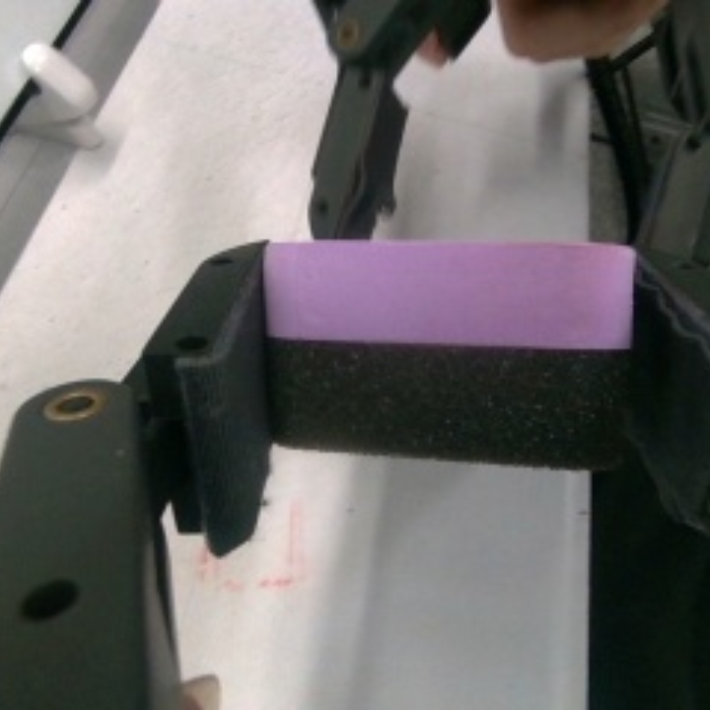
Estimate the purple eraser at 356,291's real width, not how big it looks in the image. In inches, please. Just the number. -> 0.6
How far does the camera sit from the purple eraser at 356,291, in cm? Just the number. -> 9.7
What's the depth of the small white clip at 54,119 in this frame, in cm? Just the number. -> 21.1
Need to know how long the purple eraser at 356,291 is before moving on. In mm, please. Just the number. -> 55
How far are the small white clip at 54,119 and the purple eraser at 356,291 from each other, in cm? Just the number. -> 17.2
